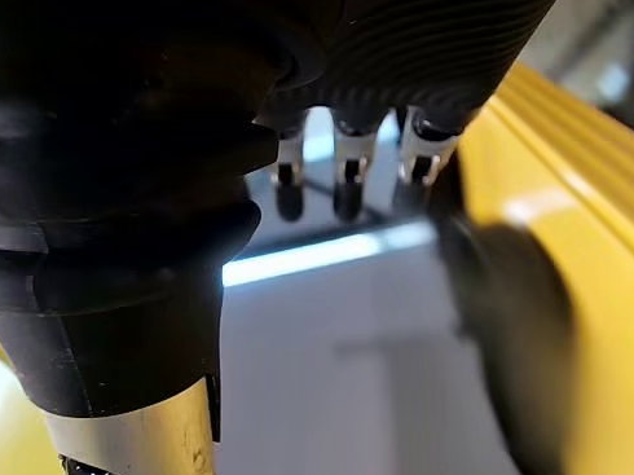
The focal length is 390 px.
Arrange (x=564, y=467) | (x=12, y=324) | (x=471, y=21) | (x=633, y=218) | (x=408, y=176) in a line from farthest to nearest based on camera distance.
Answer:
(x=564, y=467) → (x=633, y=218) → (x=408, y=176) → (x=471, y=21) → (x=12, y=324)

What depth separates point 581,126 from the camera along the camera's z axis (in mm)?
301

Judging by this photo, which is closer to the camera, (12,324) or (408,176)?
(12,324)

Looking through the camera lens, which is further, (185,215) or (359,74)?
(359,74)

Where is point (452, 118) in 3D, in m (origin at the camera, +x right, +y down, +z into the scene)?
(0.039, -0.034, 0.117)

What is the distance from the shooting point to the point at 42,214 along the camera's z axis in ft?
0.154

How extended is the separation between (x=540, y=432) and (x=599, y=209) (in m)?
0.199

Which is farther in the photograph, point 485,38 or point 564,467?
point 564,467

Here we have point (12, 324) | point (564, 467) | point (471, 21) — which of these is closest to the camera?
point (12, 324)

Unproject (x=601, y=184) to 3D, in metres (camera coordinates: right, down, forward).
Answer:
(0.165, -0.030, 0.239)

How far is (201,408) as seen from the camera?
67 mm

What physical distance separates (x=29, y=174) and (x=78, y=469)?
0.171ft

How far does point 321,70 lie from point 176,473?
7.9cm

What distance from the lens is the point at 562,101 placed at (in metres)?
0.344

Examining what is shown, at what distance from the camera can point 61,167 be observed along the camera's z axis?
0.150 feet

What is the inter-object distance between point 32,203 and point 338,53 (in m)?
0.066

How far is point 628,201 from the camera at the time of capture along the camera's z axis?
0.222m

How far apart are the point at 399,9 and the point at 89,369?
82 millimetres

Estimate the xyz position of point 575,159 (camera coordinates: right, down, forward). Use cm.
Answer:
(16.7, -5.0, 26.6)

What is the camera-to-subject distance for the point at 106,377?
5.7 cm

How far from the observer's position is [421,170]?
0.493 feet

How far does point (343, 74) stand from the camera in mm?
93
